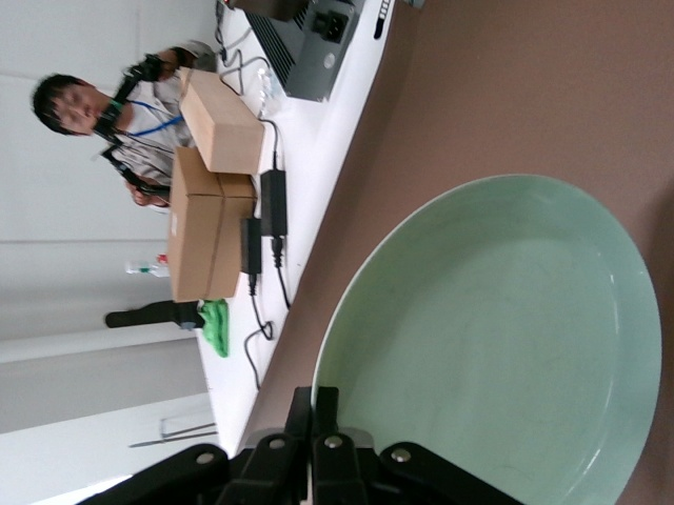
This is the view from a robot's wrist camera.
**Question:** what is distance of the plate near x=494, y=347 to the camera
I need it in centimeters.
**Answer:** around 18.1 centimeters

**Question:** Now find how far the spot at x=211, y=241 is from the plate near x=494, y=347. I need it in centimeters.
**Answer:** around 70.5 centimeters

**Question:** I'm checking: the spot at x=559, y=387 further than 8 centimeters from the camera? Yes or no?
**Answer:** yes

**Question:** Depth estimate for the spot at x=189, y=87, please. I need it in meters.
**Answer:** around 0.878 meters

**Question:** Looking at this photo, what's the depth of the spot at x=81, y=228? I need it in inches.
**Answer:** around 73.8 inches

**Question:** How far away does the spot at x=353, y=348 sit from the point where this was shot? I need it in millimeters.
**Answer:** around 159 millimeters

